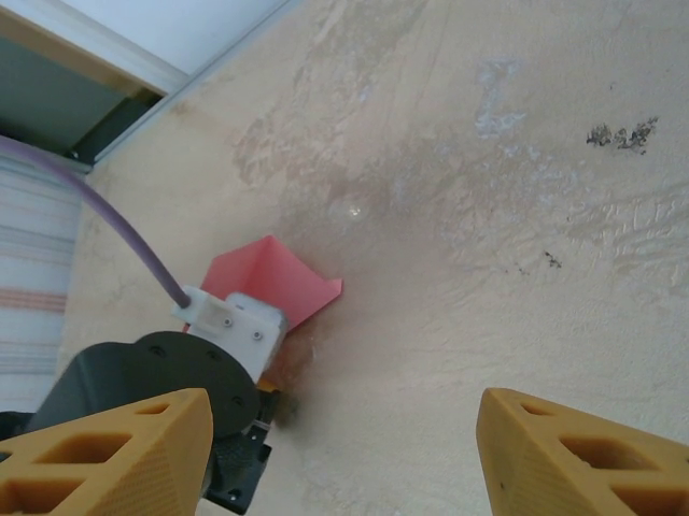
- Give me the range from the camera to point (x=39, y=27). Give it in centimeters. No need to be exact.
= 54
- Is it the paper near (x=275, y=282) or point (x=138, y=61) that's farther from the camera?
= point (x=138, y=61)
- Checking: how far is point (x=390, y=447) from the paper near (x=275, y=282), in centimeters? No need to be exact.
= 16
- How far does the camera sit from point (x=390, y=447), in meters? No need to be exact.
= 0.27
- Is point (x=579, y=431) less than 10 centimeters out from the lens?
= Yes
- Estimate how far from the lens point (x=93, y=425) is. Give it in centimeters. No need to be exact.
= 7
